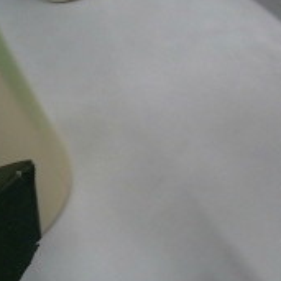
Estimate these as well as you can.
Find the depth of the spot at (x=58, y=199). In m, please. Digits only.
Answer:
0.176
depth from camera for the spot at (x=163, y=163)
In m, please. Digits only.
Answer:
0.190
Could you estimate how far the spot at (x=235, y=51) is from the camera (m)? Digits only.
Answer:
0.227
